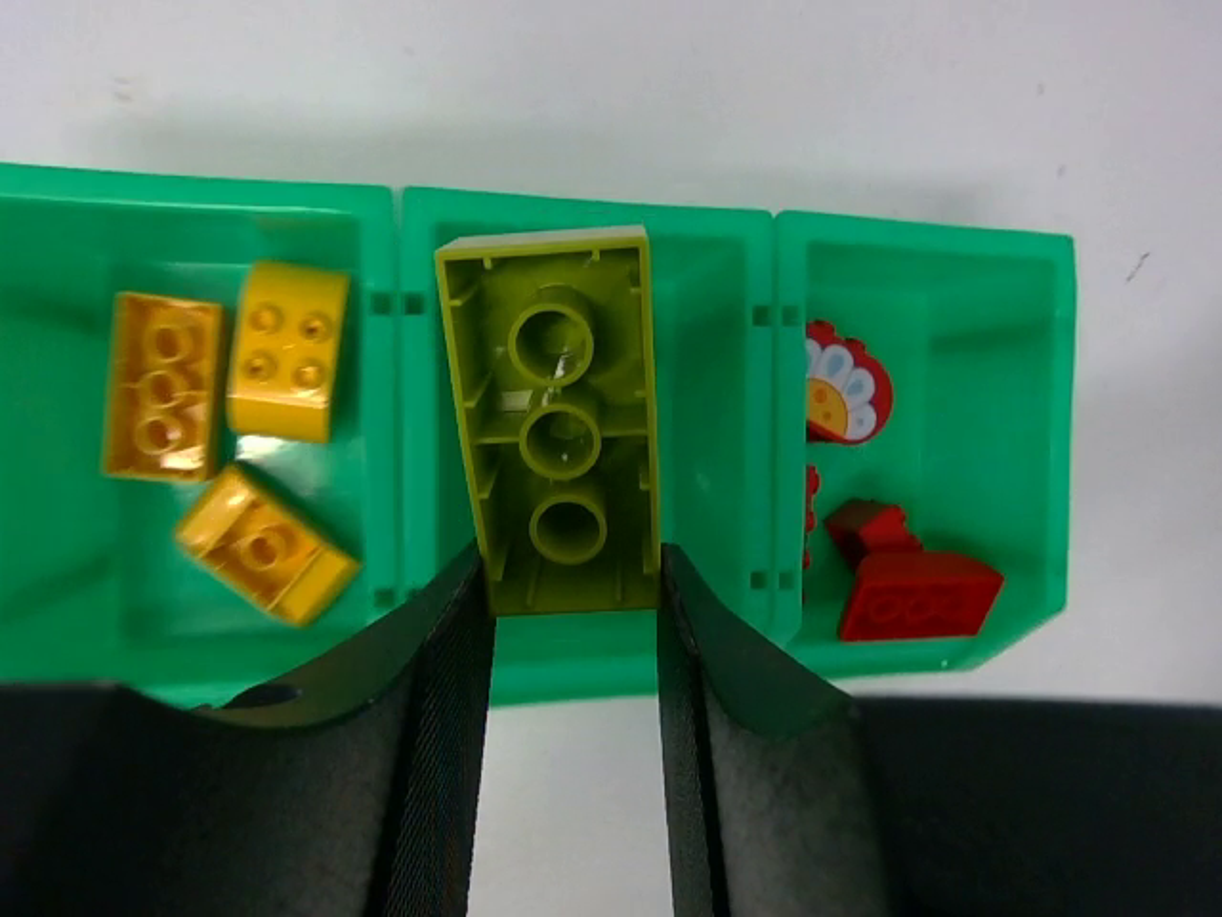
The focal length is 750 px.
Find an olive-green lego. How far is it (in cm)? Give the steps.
Location: (548, 319)
Edges: (541, 233), (560, 611)
Apparent size = √((560 - 541)² + (611 - 233)²) = 378 px
Physical size ≈ 6.5 cm
Distance from the camera = focal length · physical size / apparent size = 750 · 6.5 / 378 = 12.9 cm
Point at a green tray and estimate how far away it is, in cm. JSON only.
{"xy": [965, 310], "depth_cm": 30.7}
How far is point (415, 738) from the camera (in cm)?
8.0
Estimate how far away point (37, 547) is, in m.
0.229
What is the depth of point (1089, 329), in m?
0.354
